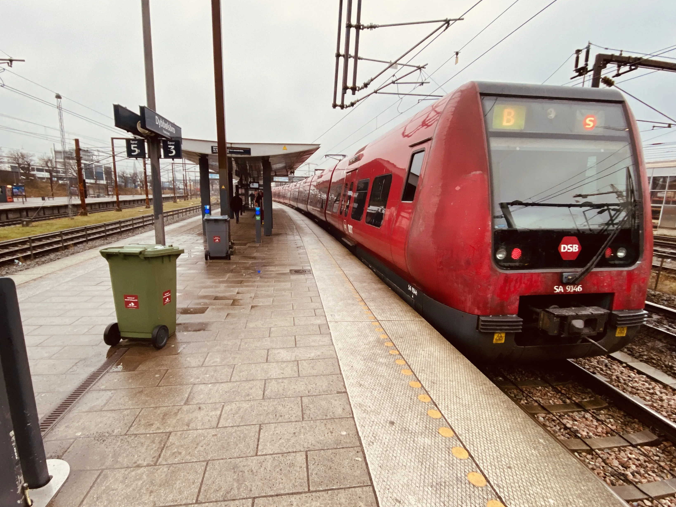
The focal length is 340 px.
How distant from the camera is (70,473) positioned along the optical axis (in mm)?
1970

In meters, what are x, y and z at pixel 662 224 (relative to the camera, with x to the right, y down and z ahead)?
(18.46, -1.65, 20.03)

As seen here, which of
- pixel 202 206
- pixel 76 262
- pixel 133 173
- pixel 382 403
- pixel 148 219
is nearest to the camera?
pixel 382 403

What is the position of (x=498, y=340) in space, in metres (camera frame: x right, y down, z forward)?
(1.52, 0.83, 3.27)

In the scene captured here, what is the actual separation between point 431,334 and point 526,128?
2357mm

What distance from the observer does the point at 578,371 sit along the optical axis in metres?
3.90

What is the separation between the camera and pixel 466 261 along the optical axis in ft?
10.6

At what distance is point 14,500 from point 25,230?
16.9m

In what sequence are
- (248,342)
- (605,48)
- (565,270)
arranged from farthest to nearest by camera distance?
(605,48) → (248,342) → (565,270)

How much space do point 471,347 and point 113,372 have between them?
3.42m

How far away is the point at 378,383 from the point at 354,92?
590cm

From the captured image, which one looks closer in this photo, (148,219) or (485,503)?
(485,503)

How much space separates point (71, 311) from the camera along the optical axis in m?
4.80

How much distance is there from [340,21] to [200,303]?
228 inches

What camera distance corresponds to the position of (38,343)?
12.3ft

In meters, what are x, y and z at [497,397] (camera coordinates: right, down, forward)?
(1.29, 1.17, 2.79)

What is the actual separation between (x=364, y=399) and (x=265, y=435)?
2.71ft

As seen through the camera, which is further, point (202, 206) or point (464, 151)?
point (202, 206)

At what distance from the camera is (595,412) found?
336cm

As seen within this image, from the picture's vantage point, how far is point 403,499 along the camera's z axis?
1822 millimetres

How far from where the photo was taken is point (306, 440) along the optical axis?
2291 millimetres

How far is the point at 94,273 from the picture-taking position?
7009mm
